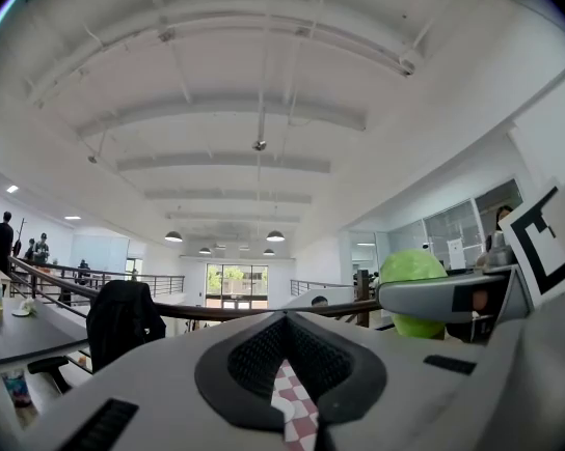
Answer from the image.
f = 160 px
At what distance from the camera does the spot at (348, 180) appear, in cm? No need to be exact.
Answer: 285 cm
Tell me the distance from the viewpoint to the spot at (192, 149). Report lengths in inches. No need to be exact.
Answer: 113 in
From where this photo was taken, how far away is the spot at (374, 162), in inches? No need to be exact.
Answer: 83 in
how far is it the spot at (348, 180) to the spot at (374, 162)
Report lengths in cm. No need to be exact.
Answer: 76 cm
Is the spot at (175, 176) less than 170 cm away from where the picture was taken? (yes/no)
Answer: no
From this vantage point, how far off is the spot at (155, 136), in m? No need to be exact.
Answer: 2.32 m
